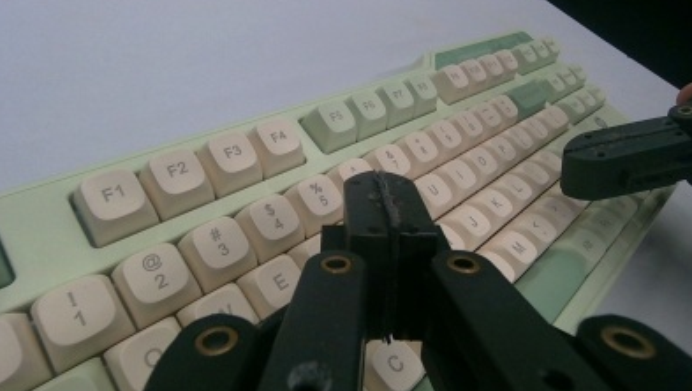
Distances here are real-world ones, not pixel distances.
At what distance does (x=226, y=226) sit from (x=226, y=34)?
164 millimetres

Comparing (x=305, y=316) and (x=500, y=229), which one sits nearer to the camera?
(x=305, y=316)

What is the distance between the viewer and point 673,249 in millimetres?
238

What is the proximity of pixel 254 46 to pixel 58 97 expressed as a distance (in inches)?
4.28

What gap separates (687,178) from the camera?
0.489 feet

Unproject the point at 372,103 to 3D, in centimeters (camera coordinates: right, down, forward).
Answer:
(1.1, -4.0, 16.7)

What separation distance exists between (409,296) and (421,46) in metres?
0.26

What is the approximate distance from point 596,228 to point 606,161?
0.05m

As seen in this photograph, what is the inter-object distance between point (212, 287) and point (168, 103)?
0.12 meters

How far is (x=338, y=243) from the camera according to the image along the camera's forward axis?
8.7 cm

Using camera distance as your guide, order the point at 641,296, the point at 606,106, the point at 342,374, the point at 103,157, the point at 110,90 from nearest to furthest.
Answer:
the point at 342,374 < the point at 103,157 < the point at 110,90 < the point at 641,296 < the point at 606,106

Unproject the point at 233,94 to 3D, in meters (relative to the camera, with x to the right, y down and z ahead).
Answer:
(-0.060, -0.054, 0.202)

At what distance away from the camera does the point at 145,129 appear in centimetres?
17.1

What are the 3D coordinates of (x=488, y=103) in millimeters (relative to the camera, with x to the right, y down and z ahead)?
(76, -49, 205)

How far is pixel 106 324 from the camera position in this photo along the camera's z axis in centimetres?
8.9

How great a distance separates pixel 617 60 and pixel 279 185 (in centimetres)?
44.2

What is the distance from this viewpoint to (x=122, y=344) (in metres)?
0.09

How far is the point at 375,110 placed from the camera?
0.545 ft

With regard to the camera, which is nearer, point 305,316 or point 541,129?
point 305,316

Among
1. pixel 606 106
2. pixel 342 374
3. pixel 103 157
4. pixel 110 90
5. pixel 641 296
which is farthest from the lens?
pixel 606 106

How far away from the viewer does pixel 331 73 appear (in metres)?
0.24

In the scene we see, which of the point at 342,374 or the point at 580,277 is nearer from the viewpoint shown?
the point at 342,374

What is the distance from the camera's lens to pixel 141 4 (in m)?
0.22
